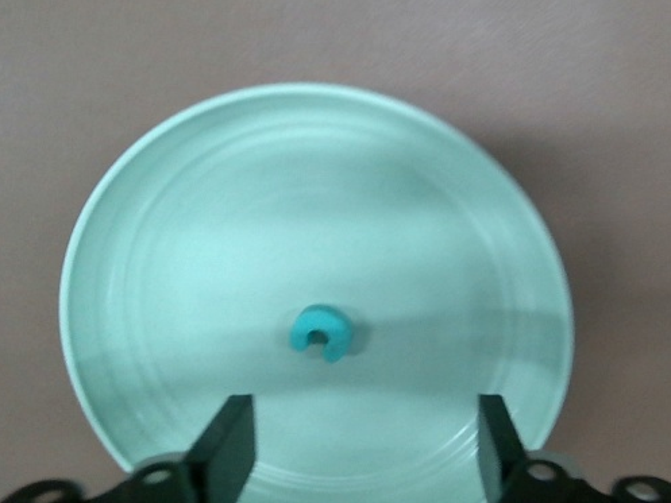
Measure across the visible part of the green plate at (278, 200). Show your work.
Actual size ≈ 19.3 cm
Edges: (61, 310), (570, 310)
Size in the image = 570 − 61 = 509 px
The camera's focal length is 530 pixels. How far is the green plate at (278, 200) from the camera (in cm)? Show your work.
Depth = focal length × actual size ÷ size in the image = 530 × 19.3 ÷ 509 = 20.1 cm
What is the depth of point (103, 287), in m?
0.206
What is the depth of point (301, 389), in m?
0.225
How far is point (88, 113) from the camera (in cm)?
21.0
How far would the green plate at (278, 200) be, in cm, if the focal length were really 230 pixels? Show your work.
Depth = focal length × actual size ÷ size in the image = 230 × 19.3 ÷ 509 = 8.7 cm
